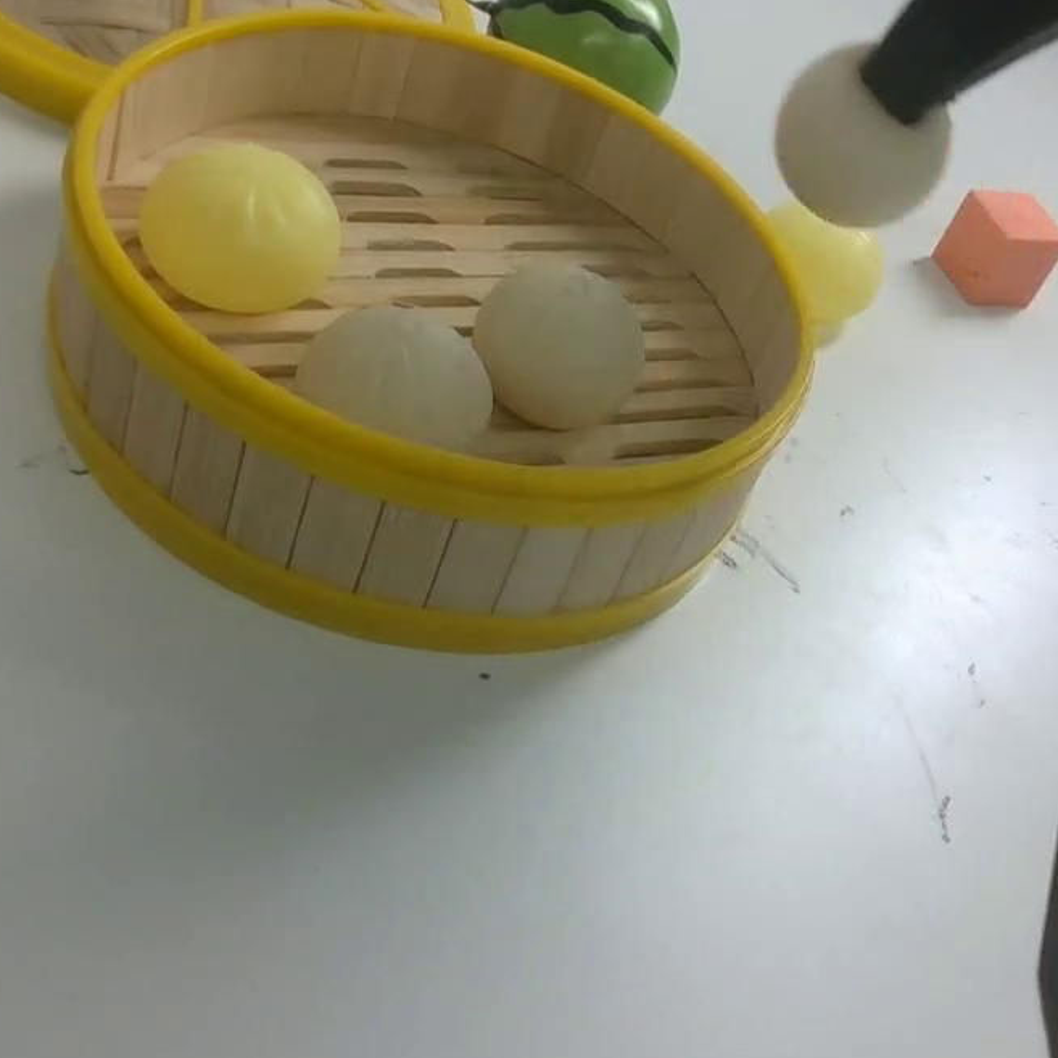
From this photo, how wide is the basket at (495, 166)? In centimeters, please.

19.6 centimeters

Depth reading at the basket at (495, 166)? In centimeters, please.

52.0 centimeters

